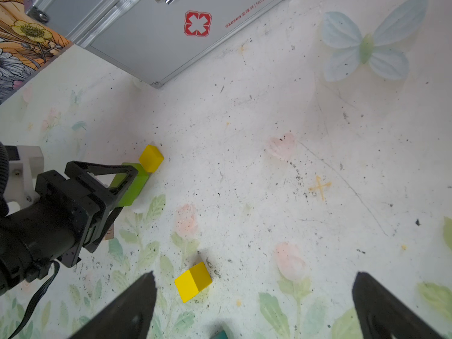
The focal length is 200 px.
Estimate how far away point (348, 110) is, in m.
0.230
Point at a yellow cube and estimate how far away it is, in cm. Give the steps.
Position in the image: (195, 280)
Edge pixels: (186, 271), (199, 291)
Size in the image = sqrt((199 - 186)^2 + (291 - 271)^2) = 24 px
Physical size ≈ 2.9 cm
Depth = focal length * physical size / size in the image = 200 * 2.9 / 24 = 24.2 cm
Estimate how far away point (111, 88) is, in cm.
39.9
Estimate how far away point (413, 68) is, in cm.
21.0
